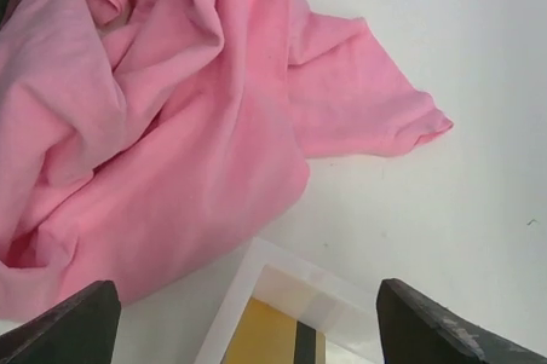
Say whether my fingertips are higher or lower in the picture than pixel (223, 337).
The fingertips are higher in the picture.
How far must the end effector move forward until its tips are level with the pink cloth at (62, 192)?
The pink cloth at (62, 192) is 0.110 m ahead.
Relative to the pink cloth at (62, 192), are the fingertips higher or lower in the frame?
The fingertips are lower in the frame.
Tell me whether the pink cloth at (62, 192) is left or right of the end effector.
Pretty sure it's left.
